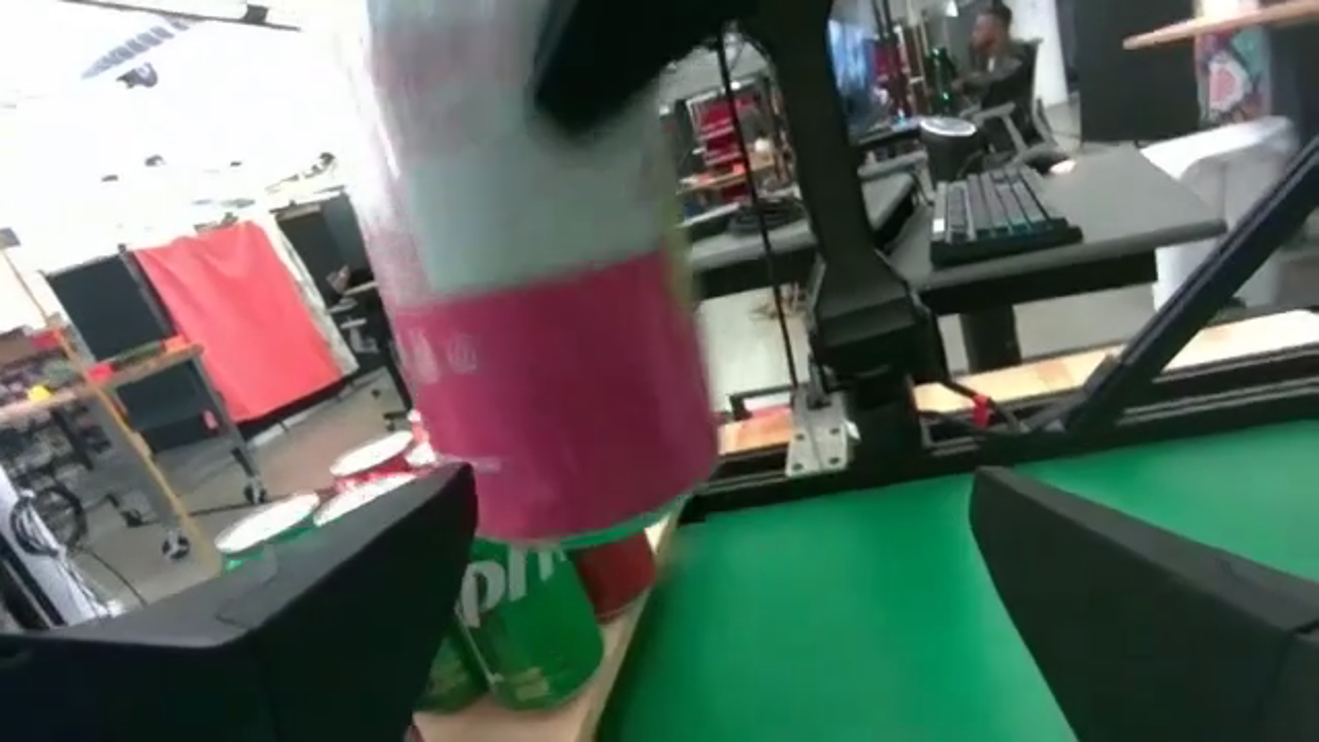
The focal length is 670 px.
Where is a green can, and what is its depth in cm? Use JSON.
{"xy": [524, 604], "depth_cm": 31.8}
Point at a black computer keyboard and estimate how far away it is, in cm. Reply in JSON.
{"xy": [996, 217], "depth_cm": 81.8}
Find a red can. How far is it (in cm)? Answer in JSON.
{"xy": [615, 565], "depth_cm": 38.9}
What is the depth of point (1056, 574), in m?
0.086
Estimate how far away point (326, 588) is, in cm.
6.7
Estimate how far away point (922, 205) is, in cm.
110.7
